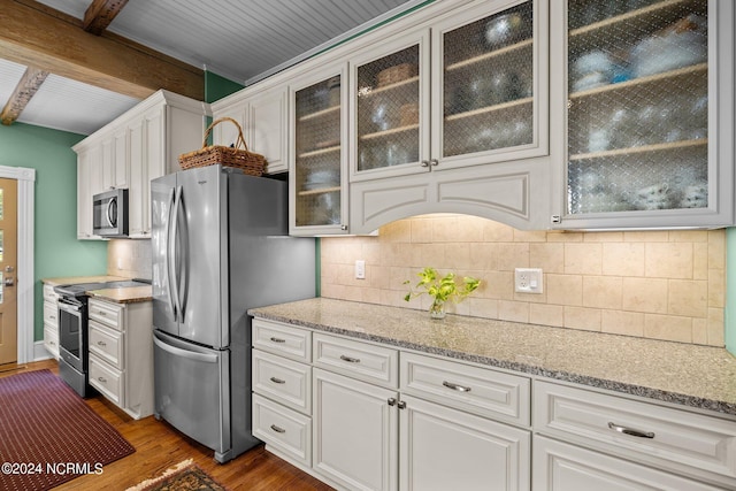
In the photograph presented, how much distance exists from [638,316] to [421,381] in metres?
0.96

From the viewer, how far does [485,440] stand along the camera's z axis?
52.6 inches

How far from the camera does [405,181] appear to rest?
73.7 inches

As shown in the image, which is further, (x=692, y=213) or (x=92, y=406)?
(x=92, y=406)

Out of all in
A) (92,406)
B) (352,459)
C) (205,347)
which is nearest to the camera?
(352,459)

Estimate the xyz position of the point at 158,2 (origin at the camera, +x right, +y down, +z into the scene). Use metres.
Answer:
(-1.32, -1.52, 2.26)

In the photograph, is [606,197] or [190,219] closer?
[606,197]

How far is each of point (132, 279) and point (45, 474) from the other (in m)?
2.23

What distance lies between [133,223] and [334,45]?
2.44 m

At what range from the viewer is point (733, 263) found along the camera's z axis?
4.23 feet

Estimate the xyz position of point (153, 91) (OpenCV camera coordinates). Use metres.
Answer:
(-1.73, -1.24, 2.91)

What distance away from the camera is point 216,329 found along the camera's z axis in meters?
2.10

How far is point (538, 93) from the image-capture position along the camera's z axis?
1.47 meters

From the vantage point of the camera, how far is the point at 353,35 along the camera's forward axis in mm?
2607

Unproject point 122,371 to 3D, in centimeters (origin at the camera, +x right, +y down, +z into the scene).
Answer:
(-177, 91, 260)

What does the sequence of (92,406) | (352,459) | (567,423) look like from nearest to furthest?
(567,423) < (352,459) < (92,406)

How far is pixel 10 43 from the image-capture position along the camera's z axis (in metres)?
2.20

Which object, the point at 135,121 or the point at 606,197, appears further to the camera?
the point at 135,121

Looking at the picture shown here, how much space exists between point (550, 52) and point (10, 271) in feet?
17.6

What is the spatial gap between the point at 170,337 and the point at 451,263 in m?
1.93

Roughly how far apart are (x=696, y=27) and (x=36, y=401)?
4756mm

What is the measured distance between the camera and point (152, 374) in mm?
2711

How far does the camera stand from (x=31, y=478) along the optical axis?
2.03 meters
